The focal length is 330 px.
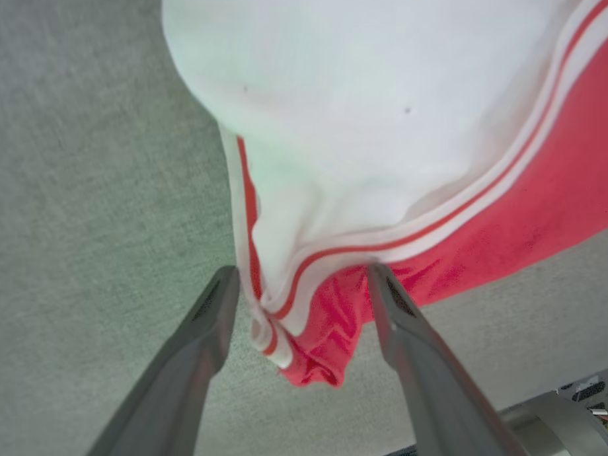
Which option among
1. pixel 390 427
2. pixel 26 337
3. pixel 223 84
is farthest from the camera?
pixel 390 427

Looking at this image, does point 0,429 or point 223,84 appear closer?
point 223,84

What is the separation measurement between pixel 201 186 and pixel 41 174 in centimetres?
5.5

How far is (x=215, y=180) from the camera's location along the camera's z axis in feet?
0.388

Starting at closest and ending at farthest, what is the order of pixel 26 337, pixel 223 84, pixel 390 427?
pixel 223 84 → pixel 26 337 → pixel 390 427

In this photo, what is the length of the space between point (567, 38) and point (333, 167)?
0.090m

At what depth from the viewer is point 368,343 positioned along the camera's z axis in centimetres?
15.2

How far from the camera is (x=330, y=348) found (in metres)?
0.131

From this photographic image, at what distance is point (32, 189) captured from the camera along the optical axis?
0.111m

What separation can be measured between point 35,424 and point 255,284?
133 millimetres

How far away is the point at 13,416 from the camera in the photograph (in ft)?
0.476

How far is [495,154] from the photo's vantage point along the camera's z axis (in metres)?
0.112

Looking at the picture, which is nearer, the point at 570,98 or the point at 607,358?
the point at 570,98

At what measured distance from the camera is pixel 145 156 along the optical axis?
0.113 metres

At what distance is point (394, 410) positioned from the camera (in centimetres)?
17.4

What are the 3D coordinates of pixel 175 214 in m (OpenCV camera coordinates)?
(-0.049, -0.005, 0.122)

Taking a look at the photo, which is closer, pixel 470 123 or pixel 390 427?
pixel 470 123

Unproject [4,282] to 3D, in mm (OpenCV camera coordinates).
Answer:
(-116, 21, 122)

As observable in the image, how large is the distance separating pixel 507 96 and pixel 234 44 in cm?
9.0

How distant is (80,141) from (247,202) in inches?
2.38

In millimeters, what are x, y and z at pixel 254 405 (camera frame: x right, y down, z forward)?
(-25, 90, 164)

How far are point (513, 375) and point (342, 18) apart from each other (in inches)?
7.48

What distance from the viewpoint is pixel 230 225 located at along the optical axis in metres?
0.124
